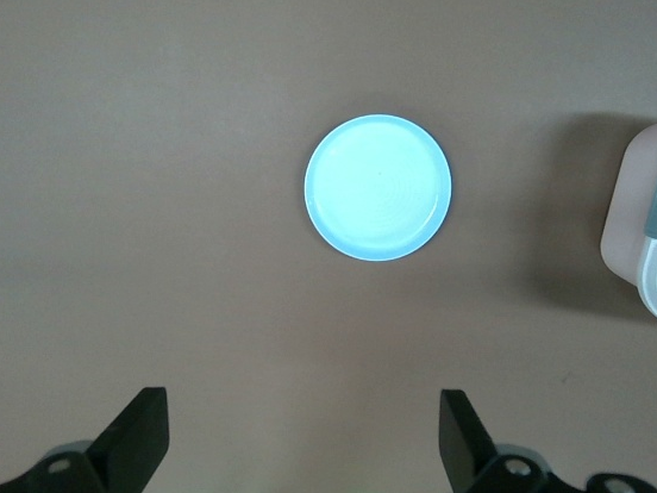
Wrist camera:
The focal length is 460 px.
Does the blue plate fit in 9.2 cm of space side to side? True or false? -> False.
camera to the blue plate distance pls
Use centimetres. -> 59.6
